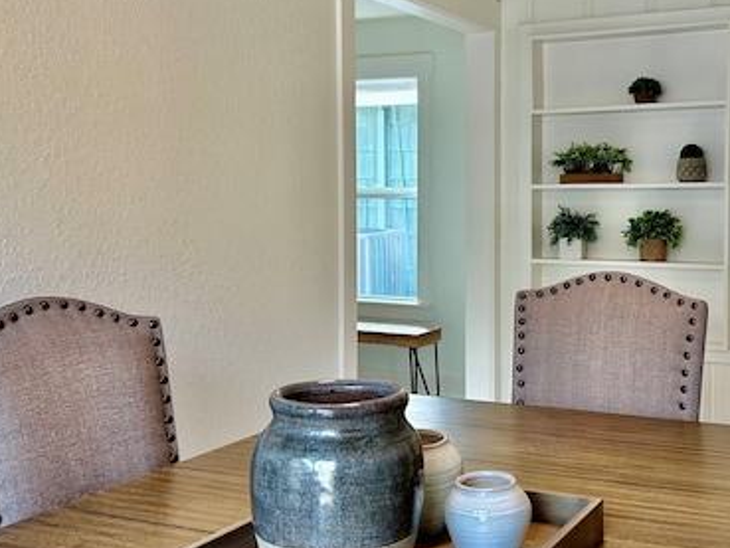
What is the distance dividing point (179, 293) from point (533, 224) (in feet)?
6.67

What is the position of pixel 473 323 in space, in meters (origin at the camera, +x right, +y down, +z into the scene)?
(0.50, 0.22, 4.03)

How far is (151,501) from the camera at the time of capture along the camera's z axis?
1.34m

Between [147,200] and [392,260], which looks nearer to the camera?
[147,200]

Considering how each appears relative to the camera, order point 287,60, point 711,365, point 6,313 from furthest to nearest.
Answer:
point 711,365
point 287,60
point 6,313

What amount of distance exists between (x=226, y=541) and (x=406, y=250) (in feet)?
13.3

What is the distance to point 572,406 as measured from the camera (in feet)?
6.69

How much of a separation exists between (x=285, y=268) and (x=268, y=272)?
0.27 feet

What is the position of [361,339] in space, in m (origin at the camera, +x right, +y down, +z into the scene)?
(-0.01, 0.31, 4.35)

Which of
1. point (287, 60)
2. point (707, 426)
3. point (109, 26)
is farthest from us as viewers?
point (287, 60)

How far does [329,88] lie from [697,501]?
194cm

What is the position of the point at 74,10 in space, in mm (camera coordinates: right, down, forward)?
(-642, -587, 2047)

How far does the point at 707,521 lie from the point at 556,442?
1.53ft

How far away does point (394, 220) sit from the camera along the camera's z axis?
5085 mm

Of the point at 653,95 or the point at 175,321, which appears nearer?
the point at 175,321

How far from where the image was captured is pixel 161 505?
1.32 m

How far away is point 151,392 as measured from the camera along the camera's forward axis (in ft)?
5.34

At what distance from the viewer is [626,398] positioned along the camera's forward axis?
198 centimetres

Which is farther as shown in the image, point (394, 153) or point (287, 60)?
point (394, 153)

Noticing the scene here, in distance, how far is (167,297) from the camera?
7.62 feet

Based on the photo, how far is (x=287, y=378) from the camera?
275cm

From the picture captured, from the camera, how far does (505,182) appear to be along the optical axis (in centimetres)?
397

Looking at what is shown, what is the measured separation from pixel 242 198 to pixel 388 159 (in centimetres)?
263
